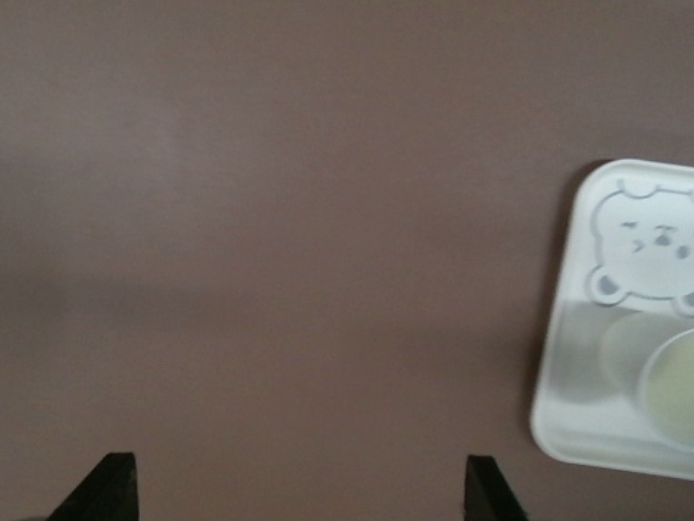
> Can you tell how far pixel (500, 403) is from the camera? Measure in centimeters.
41.7
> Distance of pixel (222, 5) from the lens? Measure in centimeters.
38.8
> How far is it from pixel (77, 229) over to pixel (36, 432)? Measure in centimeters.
16.8
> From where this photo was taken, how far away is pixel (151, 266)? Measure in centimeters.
41.3
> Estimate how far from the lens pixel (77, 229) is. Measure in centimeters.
41.1
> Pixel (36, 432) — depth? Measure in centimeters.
43.3
